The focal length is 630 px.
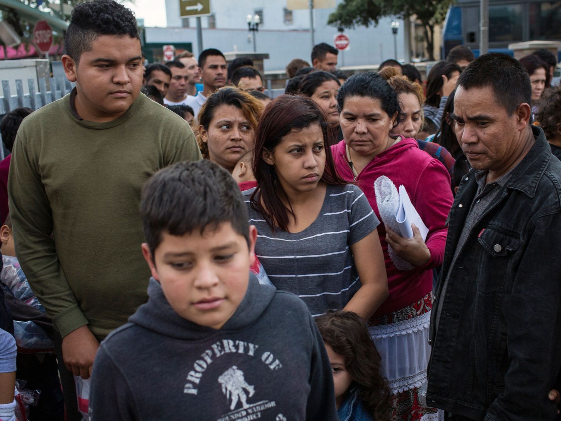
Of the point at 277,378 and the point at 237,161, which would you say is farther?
the point at 237,161

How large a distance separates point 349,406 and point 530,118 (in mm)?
1531

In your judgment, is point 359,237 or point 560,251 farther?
point 359,237

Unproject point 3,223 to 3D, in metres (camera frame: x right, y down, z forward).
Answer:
(-2.26, 0.10, 5.26)

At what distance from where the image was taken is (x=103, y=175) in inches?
105

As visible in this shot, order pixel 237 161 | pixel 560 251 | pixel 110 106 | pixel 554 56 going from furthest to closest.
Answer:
pixel 554 56
pixel 237 161
pixel 110 106
pixel 560 251

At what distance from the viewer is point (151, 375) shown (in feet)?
5.56

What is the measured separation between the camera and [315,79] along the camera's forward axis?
564 cm

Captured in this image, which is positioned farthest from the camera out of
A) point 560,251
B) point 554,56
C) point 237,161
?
point 554,56

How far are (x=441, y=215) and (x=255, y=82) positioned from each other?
4.24 meters

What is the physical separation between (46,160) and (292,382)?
1.53 meters

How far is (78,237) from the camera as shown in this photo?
2723mm

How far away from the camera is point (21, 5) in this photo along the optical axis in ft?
62.8

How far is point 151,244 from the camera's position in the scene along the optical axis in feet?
5.70

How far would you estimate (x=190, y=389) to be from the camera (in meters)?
1.70

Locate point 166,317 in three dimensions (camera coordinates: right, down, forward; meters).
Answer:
(-0.31, 0.29, 1.73)

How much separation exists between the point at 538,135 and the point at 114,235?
1.83 m

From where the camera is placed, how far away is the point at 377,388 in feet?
9.59

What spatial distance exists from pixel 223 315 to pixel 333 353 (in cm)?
126

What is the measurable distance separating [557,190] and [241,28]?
53674mm

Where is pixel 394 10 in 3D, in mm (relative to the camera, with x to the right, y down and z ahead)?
(7092, -12365, 38403)

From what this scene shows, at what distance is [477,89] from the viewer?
2.51 m

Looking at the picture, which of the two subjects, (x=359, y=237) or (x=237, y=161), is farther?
(x=237, y=161)
